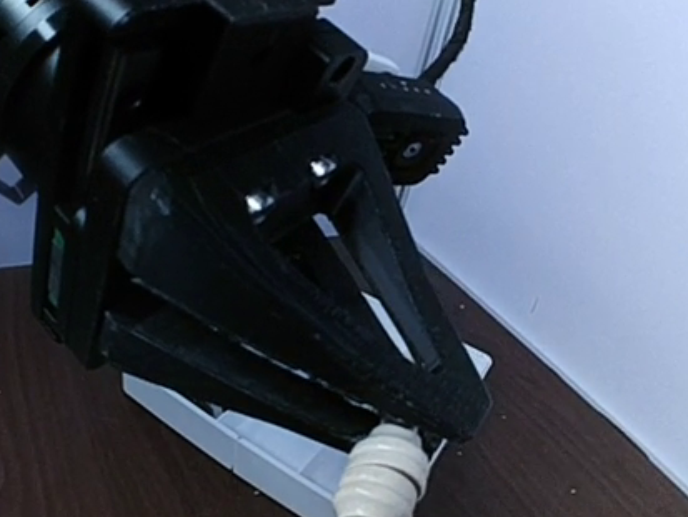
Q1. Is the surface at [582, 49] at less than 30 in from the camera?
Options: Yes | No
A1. Yes

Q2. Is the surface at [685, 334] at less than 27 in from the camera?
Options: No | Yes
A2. Yes

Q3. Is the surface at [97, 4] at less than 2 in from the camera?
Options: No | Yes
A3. No

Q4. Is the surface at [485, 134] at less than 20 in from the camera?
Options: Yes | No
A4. No

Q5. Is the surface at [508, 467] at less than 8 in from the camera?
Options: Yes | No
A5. No

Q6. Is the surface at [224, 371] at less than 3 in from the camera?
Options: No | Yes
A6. No

